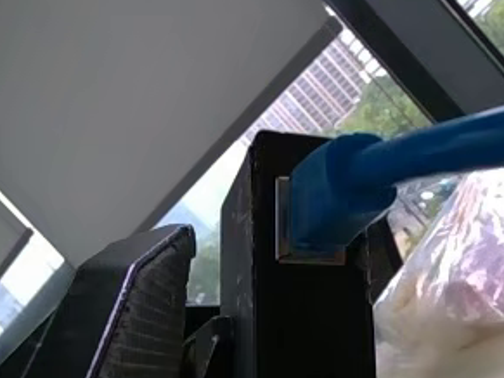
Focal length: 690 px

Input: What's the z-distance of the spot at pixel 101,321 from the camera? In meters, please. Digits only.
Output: 0.071
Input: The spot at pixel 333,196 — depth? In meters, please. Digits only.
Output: 0.106
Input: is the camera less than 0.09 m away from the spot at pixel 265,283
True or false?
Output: false
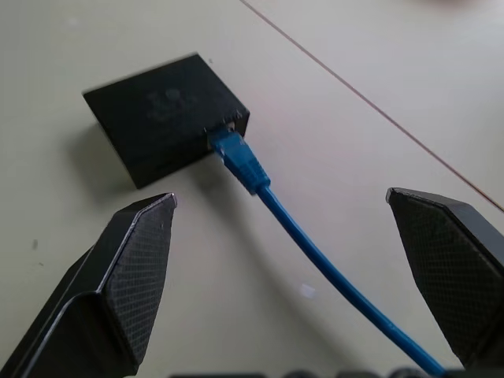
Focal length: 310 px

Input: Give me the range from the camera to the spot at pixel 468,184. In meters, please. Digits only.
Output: 0.161
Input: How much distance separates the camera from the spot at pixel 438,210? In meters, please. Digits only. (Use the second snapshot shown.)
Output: 0.076
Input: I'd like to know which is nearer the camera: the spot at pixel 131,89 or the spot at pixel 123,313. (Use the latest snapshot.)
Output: spot at pixel 123,313
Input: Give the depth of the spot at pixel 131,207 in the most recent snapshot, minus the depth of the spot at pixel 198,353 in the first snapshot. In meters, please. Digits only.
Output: -0.075
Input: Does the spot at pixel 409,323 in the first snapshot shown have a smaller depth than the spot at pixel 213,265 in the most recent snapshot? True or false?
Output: false
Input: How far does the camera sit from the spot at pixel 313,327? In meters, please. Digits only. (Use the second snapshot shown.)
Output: 0.112
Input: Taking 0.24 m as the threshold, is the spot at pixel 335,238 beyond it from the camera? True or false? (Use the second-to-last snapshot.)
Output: false
